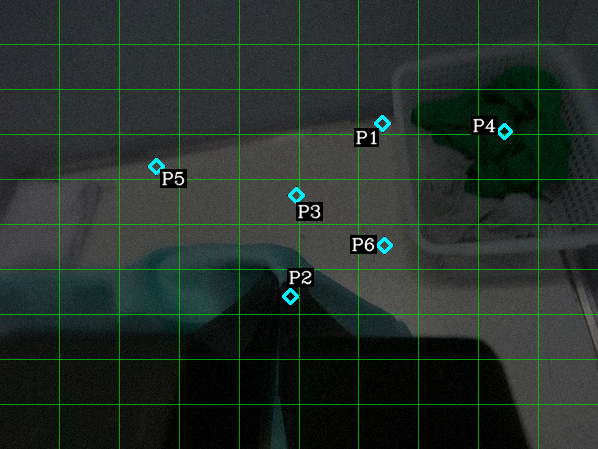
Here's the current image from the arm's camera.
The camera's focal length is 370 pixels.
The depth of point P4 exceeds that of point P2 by 44.8 cm.
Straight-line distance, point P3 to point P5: 33.7 cm.
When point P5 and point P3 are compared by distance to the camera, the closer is point P3.
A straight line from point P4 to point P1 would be 22.0 cm long.
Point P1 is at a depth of 70.1 cm.
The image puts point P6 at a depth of 59.8 cm.
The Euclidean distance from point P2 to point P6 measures 51.3 cm.
